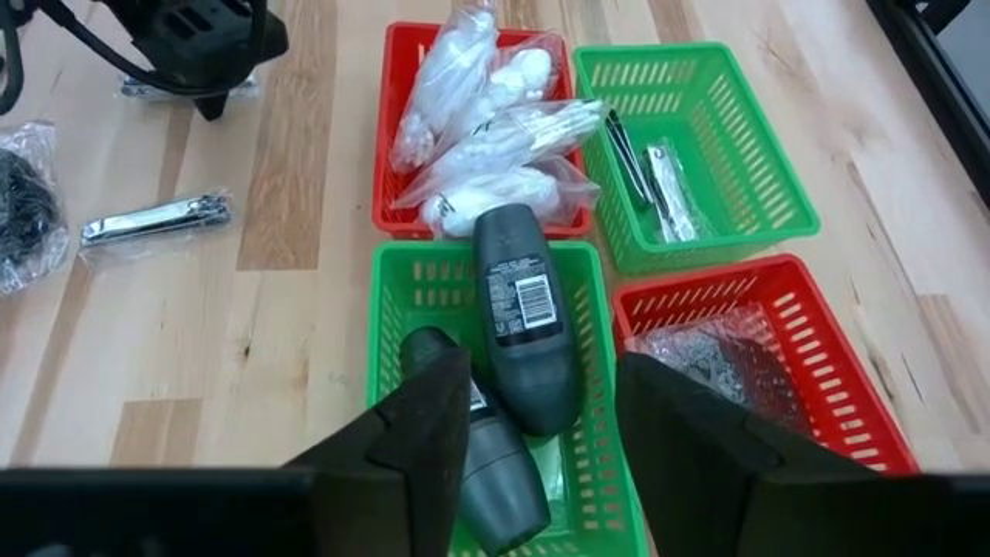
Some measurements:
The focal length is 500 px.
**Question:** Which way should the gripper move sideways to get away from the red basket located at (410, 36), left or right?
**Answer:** right

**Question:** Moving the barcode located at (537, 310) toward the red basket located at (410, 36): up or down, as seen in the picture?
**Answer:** up

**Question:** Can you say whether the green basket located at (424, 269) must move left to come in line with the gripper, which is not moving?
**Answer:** No.

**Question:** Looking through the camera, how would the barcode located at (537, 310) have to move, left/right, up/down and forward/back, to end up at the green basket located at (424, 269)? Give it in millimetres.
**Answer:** 56 to the left, 19 up and 30 forward

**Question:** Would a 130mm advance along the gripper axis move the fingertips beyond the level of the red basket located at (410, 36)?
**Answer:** No.

